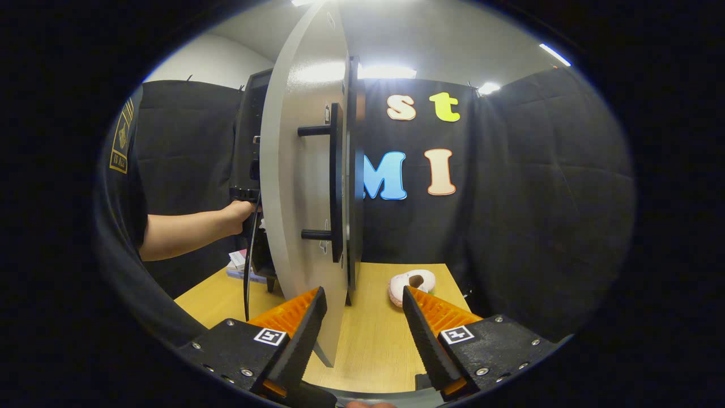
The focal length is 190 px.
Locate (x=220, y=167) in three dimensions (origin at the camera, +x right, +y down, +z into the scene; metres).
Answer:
(-0.857, -0.277, 0.814)

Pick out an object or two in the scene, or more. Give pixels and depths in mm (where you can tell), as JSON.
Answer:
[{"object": "pale round coaster", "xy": [412, 282]}, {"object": "white cabinet door", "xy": [297, 187], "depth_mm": 134}, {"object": "small box", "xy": [238, 267]}, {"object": "wooden table", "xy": [379, 346]}]

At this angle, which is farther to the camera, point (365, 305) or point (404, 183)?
point (404, 183)

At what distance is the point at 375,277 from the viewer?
727 mm

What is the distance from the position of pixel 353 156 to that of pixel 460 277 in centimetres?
101.2

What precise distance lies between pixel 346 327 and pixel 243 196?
50.5 centimetres

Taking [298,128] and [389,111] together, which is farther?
[389,111]

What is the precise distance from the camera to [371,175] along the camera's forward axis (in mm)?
985

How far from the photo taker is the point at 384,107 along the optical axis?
1006mm

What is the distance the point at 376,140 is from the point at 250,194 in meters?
0.865

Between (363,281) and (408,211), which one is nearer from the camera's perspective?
(363,281)

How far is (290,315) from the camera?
92mm

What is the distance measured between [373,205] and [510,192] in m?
0.746

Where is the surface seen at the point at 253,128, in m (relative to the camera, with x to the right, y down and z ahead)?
(-0.395, -0.324, 0.505)

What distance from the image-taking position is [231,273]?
623 mm

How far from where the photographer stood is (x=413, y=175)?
0.962 meters

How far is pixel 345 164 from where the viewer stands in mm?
420

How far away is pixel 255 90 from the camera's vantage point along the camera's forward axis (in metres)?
0.426
